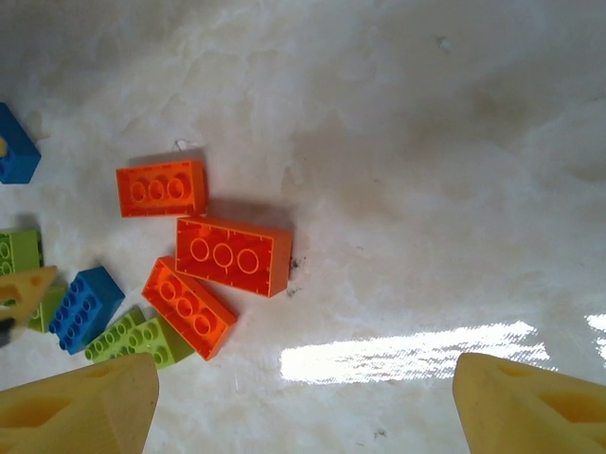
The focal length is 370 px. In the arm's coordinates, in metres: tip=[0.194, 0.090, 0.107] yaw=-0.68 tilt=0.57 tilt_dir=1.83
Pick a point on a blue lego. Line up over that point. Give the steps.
Blue lego: at (93, 298)
Where the gripper would land: (397, 280)
Gap right in the picture ≈ -0.204 m
Gap up in the picture ≈ -0.031 m
Picture right, in the arm's axes = (cos(yaw), sin(yaw)) = (cos(-0.68), sin(-0.68)) = (0.778, -0.629)
Picture up, in the arm's axes = (-sin(yaw), cos(yaw)) = (0.629, 0.778)
Move = gap right * picture right + gap up * picture up = -0.204 * (0.778, -0.629) + (-0.031) * (0.629, 0.778) = (-0.178, 0.104) m
Target = tip + move = (0.194, 0.090) + (-0.178, 0.104) = (0.016, 0.194) m
Length of the move = sqrt((-0.178)^2 + 0.104^2) = 0.206 m
Lined up already (within 0.02 m)? 0.206 >= 0.02, so no
